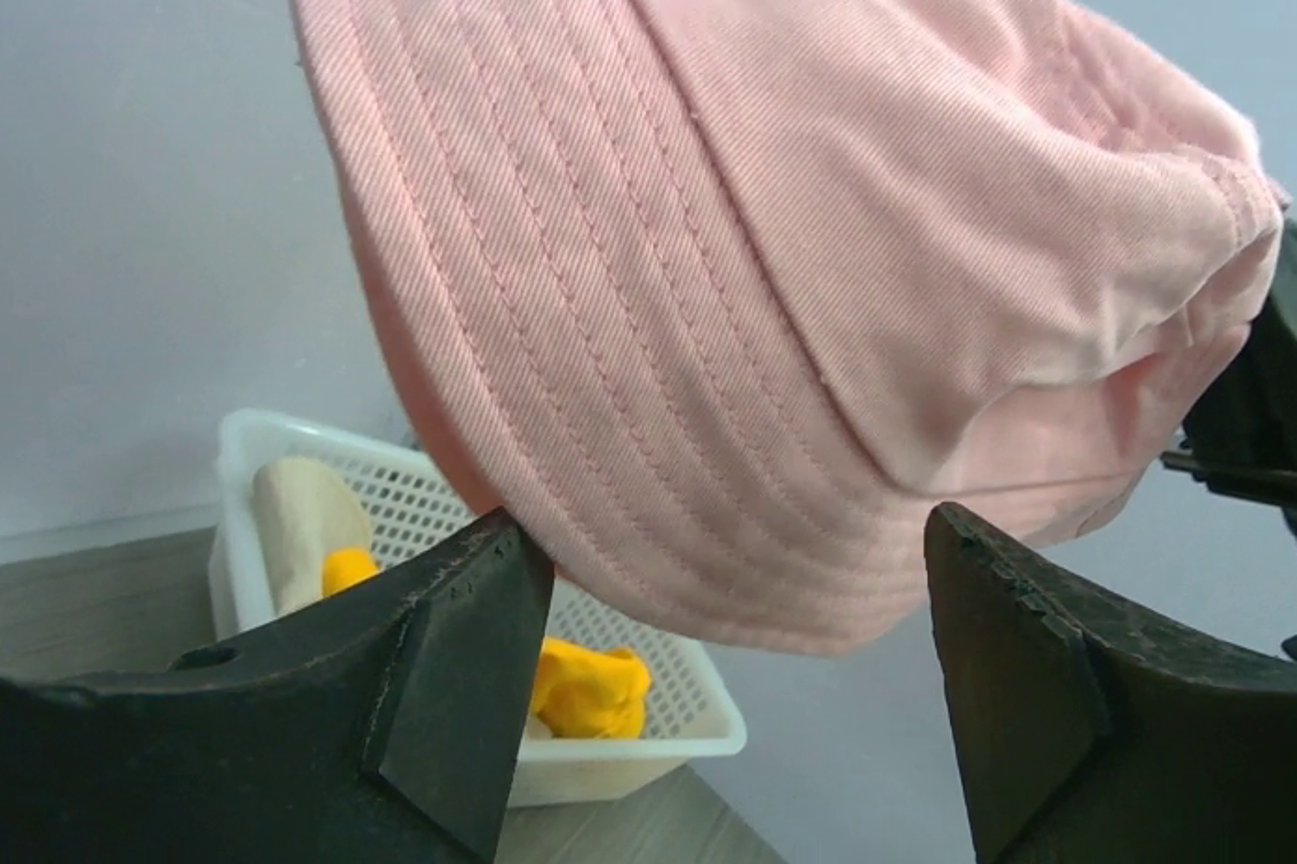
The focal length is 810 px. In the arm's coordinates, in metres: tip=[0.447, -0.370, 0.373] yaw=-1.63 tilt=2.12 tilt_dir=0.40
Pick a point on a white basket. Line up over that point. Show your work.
White basket: at (601, 762)
Where the gripper would land: (688, 578)
Gap right in the picture ≈ 0.071 m, after correcting for the viewing angle (in raw pixels, the point is left of the landing spot)
Gap up in the picture ≈ 0.286 m, after correcting for the viewing angle (in raw pixels, the point is below the landing spot)
Picture right, in the arm's axes = (cos(yaw), sin(yaw)) = (cos(-1.63), sin(-1.63)) = (-0.059, -0.998)
Picture up, in the arm's axes = (-sin(yaw), cos(yaw)) = (0.998, -0.059)
Move = gap right · picture right + gap up · picture up = 0.071 · (-0.059, -0.998) + 0.286 · (0.998, -0.059) = (0.281, -0.088) m
Target = tip + move = (0.447, -0.370) + (0.281, -0.088) = (0.728, -0.458) m
Distance to move = √(0.281² + (-0.088)²) = 0.294 m
Already lined up (within 0.02 m)? 0.294 ≥ 0.02, so no
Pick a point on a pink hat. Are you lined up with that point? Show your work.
Pink hat: at (816, 234)
Where the gripper would land: (688, 578)
Gap right in the picture ≈ -0.019 m, after correcting for the viewing angle (in raw pixels, the point is right of the landing spot)
Gap up in the picture ≈ -0.016 m, after correcting for the viewing angle (in raw pixels, the point is above the landing spot)
Picture right, in the arm's axes = (cos(yaw), sin(yaw)) = (cos(-1.63), sin(-1.63)) = (-0.059, -0.998)
Picture up, in the arm's axes = (-sin(yaw), cos(yaw)) = (0.998, -0.059)
Move = gap right · picture right + gap up · picture up = -0.019 · (-0.059, -0.998) + (-0.016) · (0.998, -0.059) = (-0.015, 0.020) m
Target = tip + move = (0.447, -0.370) + (-0.015, 0.020) = (0.432, -0.350) m
Distance to move = √((-0.015)² + 0.020²) = 0.025 m
Lined up (within 0.02 m)? 0.025 ≥ 0.02, so no
